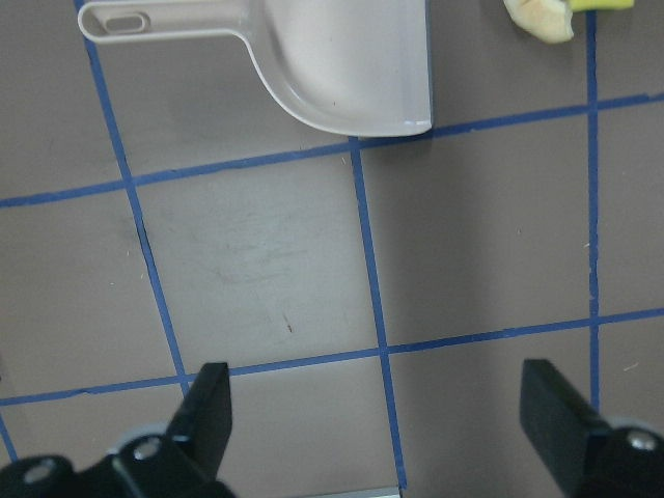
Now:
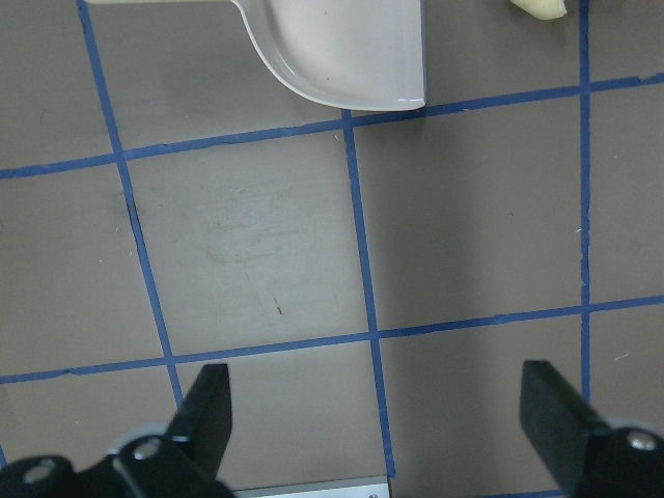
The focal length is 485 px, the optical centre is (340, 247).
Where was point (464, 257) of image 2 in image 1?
[472, 275]
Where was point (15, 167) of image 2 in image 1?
[25, 195]
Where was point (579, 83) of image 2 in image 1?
[587, 102]
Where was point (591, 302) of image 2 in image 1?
[600, 314]
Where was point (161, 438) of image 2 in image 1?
on the gripper
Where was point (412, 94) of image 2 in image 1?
[418, 117]
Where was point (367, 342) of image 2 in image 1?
[377, 358]
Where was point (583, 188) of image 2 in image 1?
[591, 205]
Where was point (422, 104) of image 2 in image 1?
[429, 126]
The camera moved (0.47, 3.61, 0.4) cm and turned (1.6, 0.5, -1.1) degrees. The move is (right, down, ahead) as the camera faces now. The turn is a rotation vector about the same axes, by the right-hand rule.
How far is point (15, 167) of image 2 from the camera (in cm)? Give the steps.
In image 1: (25, 195)
Lens distortion: small
Without the rotation = (25, 195) rotated by (-1.6, -0.5, 1.1) degrees = (21, 202)
Shift in y = 202 - 167 = 35 px
Pixels from centre = 202 - 247 = -45 px
Depth = (focal length · move down - pixels from centre · move ahead) / shift = (485 · 3.61 - (-45) · 0.4) / 35 = (1750.85 - (-18)) / 35 = 1768.85 / 35 = 50.5 cm
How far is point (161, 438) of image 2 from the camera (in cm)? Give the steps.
In image 1: it moves with the camera, so can't triangulate
Estimated depth ≈ 10.0 cm
